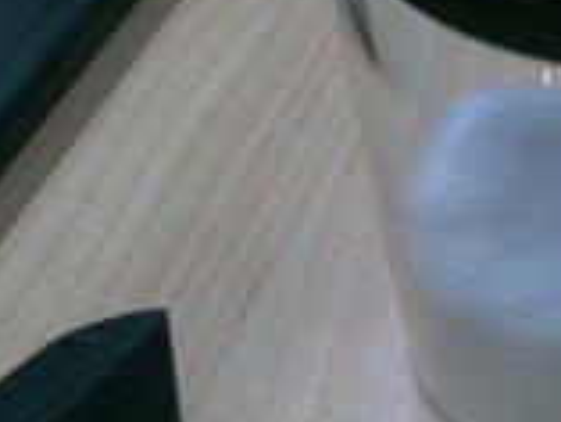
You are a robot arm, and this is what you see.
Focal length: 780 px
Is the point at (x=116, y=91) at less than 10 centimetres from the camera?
No
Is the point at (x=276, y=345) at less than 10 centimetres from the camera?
No
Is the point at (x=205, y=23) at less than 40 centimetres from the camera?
Yes
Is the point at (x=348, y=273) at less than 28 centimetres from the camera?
Yes
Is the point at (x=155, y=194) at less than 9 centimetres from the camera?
No
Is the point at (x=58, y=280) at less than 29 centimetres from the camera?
Yes
